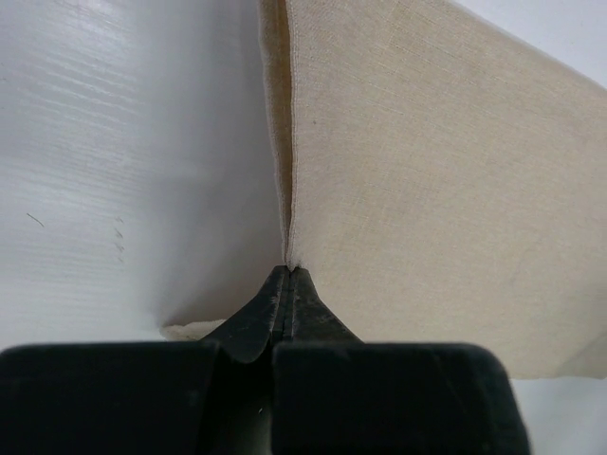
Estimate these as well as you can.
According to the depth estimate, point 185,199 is 19 cm from the camera.
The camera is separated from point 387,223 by 22 cm.
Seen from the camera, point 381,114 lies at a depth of 19 cm.
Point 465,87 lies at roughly 20 cm from the camera.
